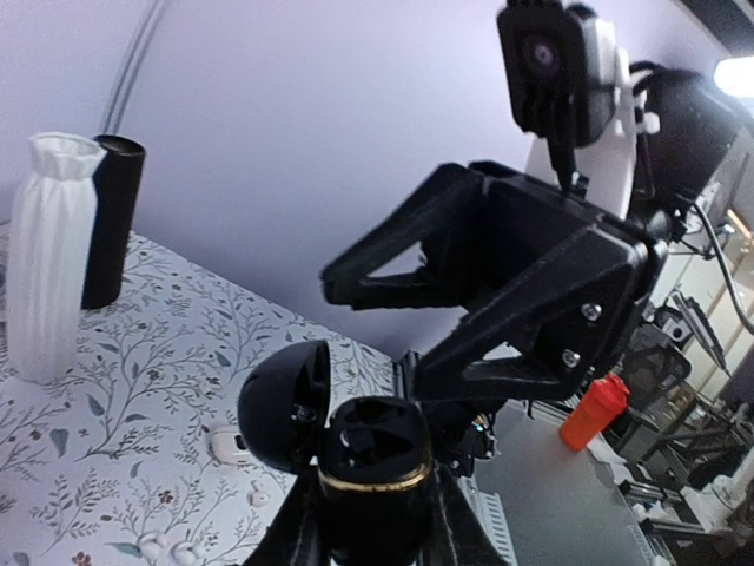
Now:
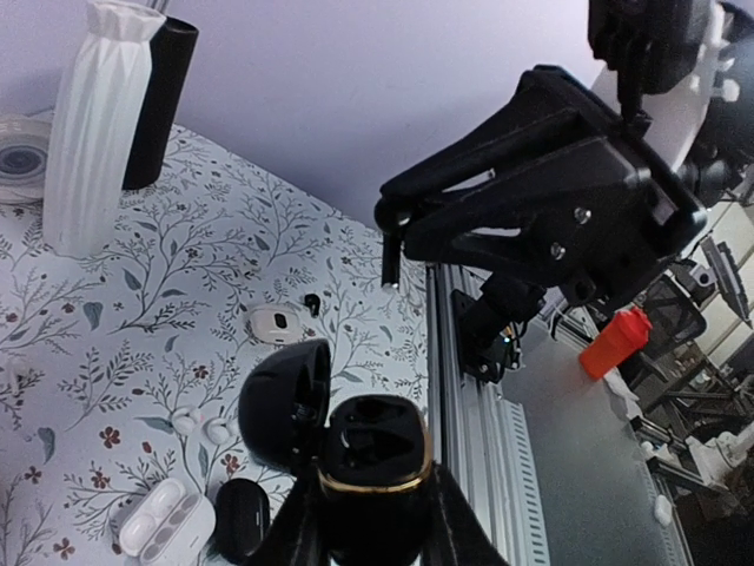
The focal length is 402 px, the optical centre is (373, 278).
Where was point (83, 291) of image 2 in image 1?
[48, 418]
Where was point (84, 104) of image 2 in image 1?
[33, 242]
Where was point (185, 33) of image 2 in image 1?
[132, 156]
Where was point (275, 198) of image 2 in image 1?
[235, 309]
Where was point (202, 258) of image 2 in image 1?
[163, 380]
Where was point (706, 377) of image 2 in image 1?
[701, 413]
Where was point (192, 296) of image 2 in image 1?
[155, 420]
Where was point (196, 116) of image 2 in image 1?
[157, 224]
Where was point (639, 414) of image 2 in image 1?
[627, 477]
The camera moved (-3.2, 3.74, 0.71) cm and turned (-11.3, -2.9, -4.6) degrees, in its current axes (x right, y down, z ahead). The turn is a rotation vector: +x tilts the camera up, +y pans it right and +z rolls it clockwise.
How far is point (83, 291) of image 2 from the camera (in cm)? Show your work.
Match in image 1: (48, 418)
Lens distortion: too large to triangulate
Estimated depth: about 30.8 cm
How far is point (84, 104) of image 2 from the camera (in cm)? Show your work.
Match in image 1: (33, 242)
Lens distortion: too large to triangulate
Estimated depth: about 23.9 cm
